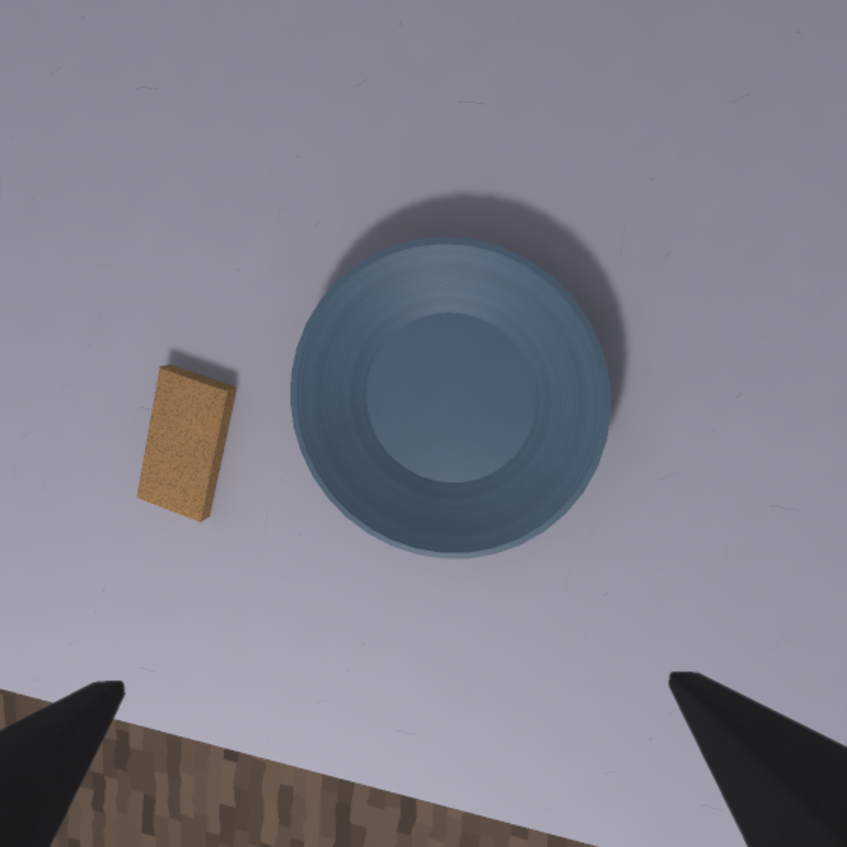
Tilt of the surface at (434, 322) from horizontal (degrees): 0
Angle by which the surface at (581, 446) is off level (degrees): 33
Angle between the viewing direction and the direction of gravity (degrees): 17
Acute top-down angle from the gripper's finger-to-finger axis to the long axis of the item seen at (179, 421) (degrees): 74
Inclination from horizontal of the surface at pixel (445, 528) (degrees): 33
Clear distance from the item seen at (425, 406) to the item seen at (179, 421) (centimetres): 4
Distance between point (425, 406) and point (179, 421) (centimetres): 13
